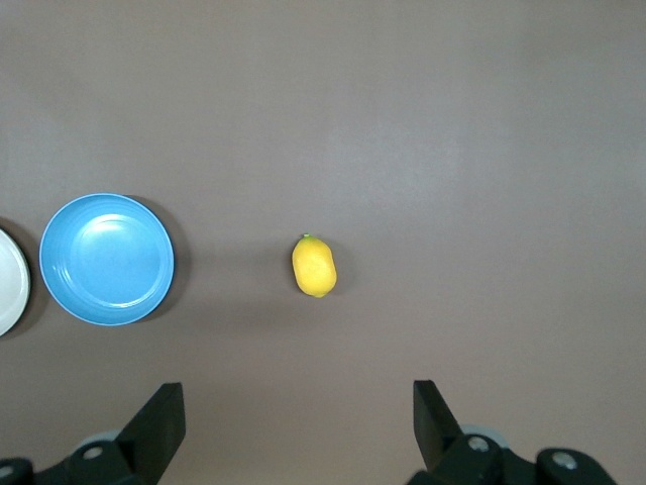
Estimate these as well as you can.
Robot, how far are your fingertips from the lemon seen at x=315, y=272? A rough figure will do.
15 inches from the fingertips.
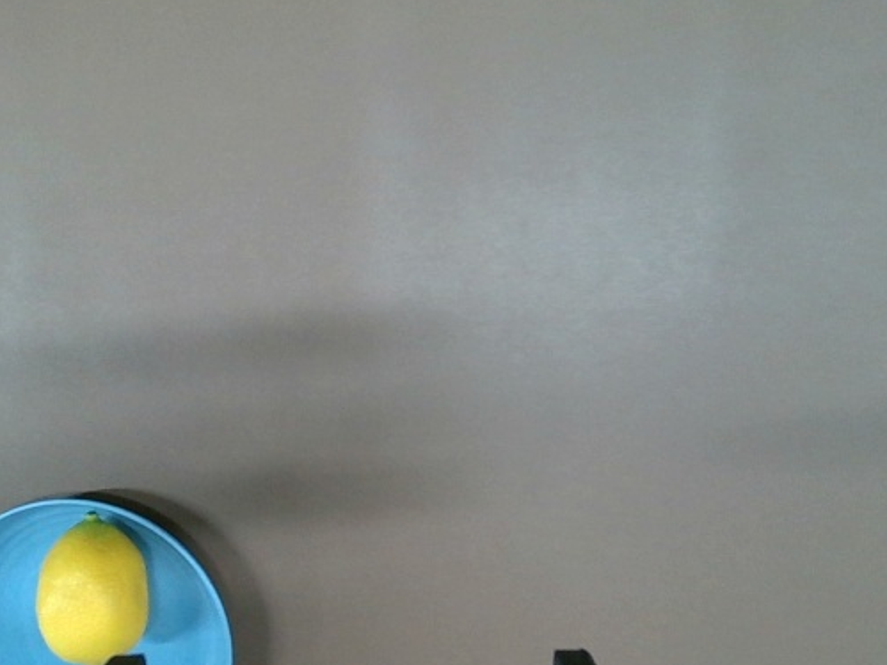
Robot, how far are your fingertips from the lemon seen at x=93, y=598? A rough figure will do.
12 inches from the fingertips.
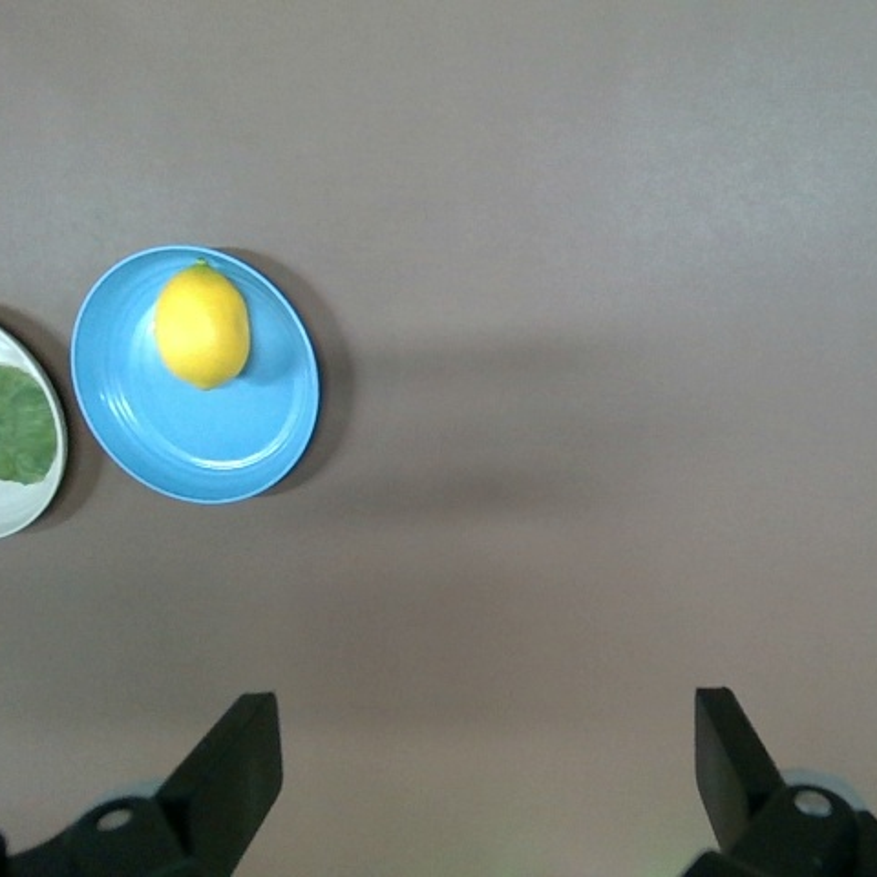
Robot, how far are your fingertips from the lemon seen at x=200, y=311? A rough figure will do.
16 inches from the fingertips.
